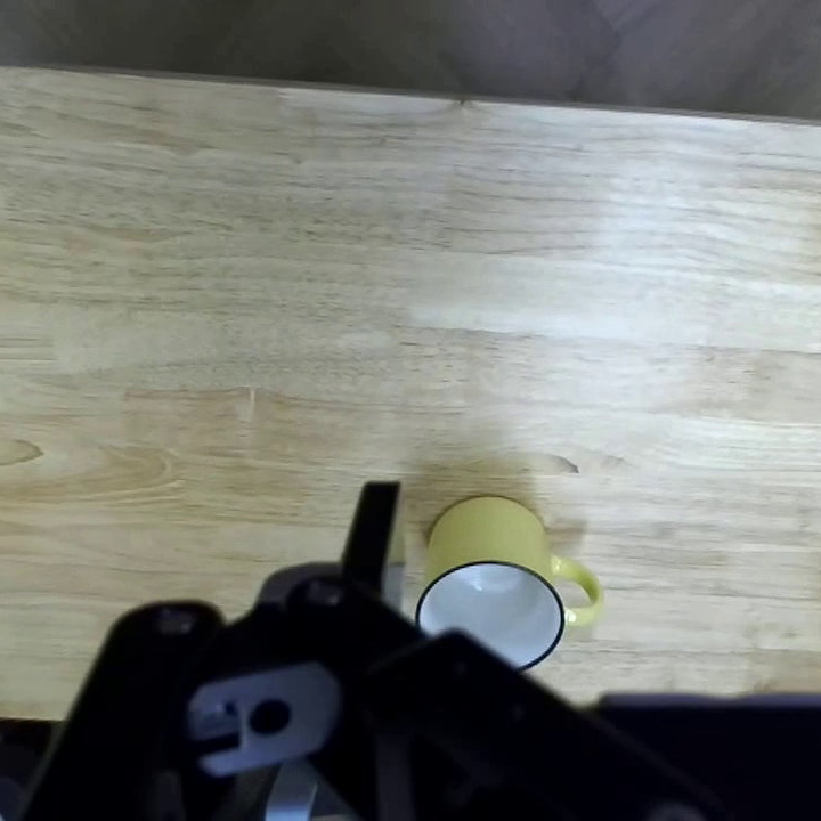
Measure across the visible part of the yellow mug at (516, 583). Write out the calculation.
Physical size ≈ 12.4 cm
Endpoints: (428, 551), (598, 614)
Size in pixels = √((598 - 428)² + (614 - 551)²) = 181 px
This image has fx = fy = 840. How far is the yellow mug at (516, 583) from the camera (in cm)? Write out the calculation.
Distance from the camera = focal length · physical size / size in pixels = 840 · 12.4 / 181 = 57.5 cm
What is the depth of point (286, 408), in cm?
56.1
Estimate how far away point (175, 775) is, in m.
0.085
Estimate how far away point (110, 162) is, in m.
0.486
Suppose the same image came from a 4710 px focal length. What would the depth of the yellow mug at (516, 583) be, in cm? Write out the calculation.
Distance from the camera = focal length · physical size / size in pixels = 4710 · 12.4 / 181 = 322.7 cm
